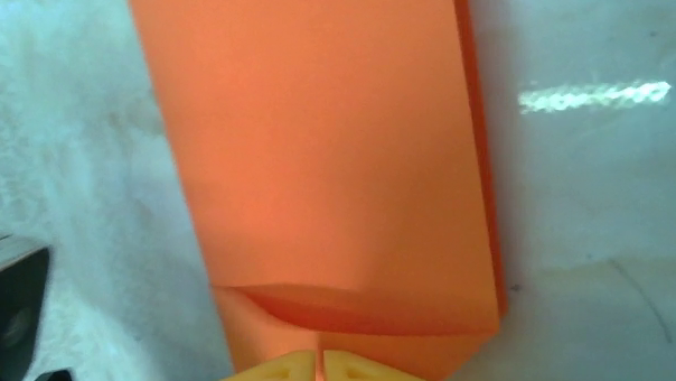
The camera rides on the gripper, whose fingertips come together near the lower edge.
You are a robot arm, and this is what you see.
For the fingertips to be even with the orange sheet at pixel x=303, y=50, the arm must advance 0.023 m.
The lateral offset of the orange sheet from the gripper fingertips is 0.003 m to the left.
